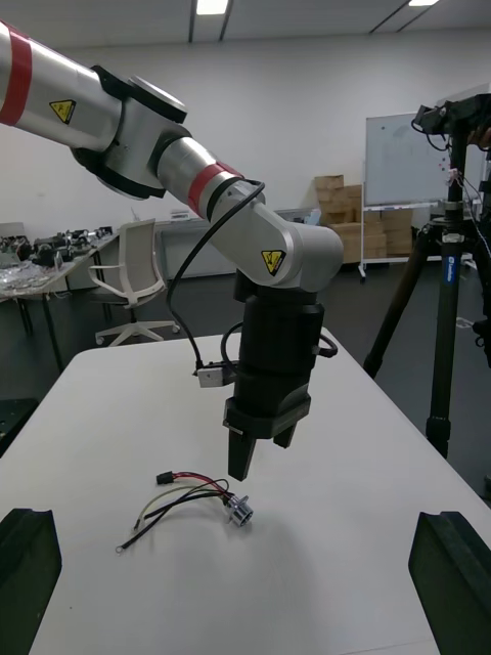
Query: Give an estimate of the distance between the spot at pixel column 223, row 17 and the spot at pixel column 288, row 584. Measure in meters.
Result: 4.710 meters
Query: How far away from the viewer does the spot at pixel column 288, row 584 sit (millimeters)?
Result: 429 millimeters
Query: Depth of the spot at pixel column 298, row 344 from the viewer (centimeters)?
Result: 41.8 centimeters
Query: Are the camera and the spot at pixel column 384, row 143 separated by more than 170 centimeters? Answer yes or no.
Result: yes
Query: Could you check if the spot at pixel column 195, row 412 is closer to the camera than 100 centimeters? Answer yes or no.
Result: yes
